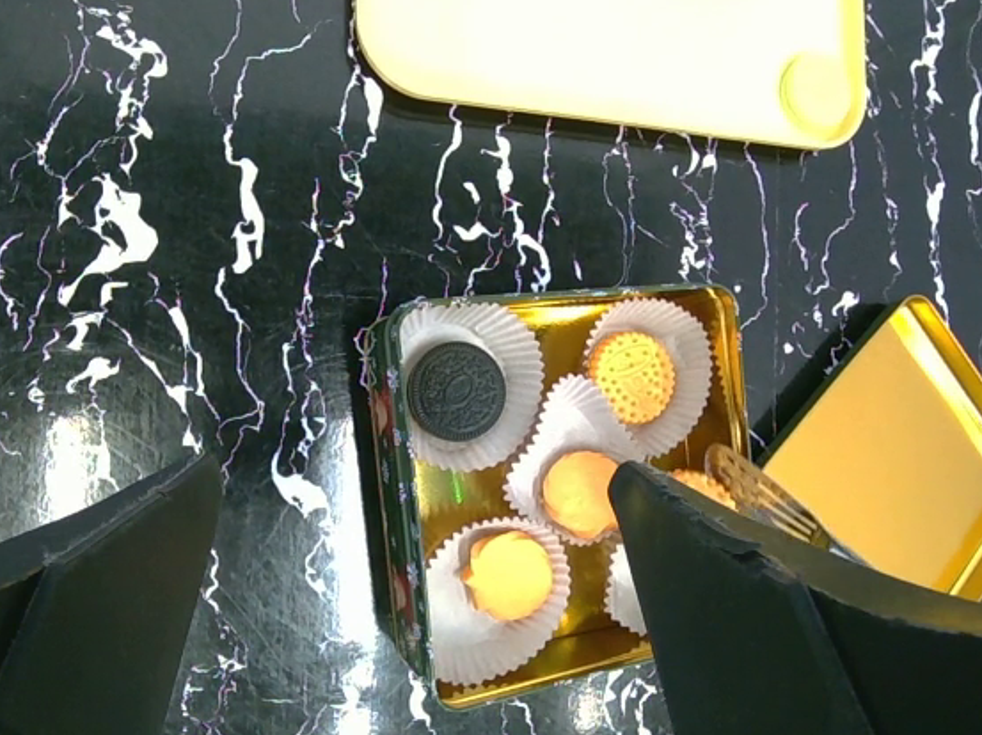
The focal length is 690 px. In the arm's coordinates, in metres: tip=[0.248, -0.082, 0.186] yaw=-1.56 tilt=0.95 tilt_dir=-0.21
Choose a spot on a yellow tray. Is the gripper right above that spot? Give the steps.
Yellow tray: at (666, 43)
Going straight down, the gripper lands at: (306, 449)
Offset right in the picture ≈ 0.191 m
Offset up in the picture ≈ 0.224 m
Picture right, in the arm's axes = (cos(yaw), sin(yaw)) = (cos(-1.56), sin(-1.56)) = (0.011, -1.000)
Picture up, in the arm's axes = (-sin(yaw), cos(yaw)) = (1.000, 0.011)
Move = offset right × picture right + offset up × picture up = 0.191 × (0.011, -1.000) + 0.224 × (1.000, 0.011) = (0.226, -0.189) m
Goal = tip + move = (0.248, -0.082) + (0.226, -0.189) = (0.474, -0.271) m
Distance to move = √(0.226² + (-0.189)²) = 0.295 m
Lined up (within 0.02 m)? 0.295 ≥ 0.02, so no
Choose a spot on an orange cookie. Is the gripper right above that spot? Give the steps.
Orange cookie: at (631, 364)
Going straight down, the gripper lands at: (306, 449)
Offset right in the picture ≈ 0.159 m
Offset up in the picture ≈ 0.043 m
Picture right, in the arm's axes = (cos(yaw), sin(yaw)) = (cos(-1.56), sin(-1.56)) = (0.011, -1.000)
Picture up, in the arm's axes = (-sin(yaw), cos(yaw)) = (1.000, 0.011)
Move = offset right × picture right + offset up × picture up = 0.159 × (0.011, -1.000) + 0.043 × (1.000, 0.011) = (0.045, -0.159) m
Goal = tip + move = (0.248, -0.082) + (0.045, -0.159) = (0.293, -0.241) m
Distance to move = √(0.045² + (-0.159)²) = 0.165 m
Lined up (within 0.02 m)? 0.165 ≥ 0.02, so no
